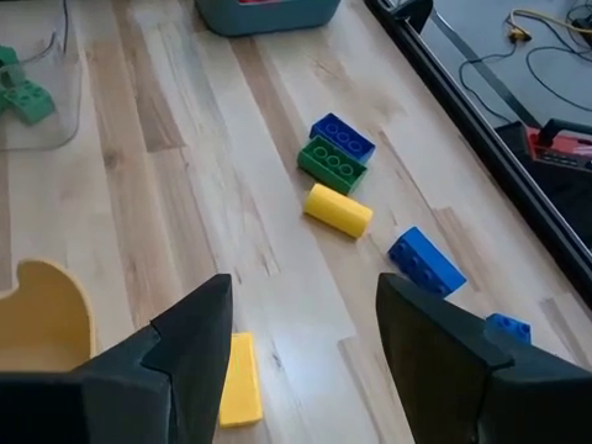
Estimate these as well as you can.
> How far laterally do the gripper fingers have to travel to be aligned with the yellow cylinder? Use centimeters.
Around 5.9 cm to the right.
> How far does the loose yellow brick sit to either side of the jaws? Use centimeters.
2.8 cm to the left, more or less.
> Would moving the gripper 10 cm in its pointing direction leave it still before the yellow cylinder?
yep
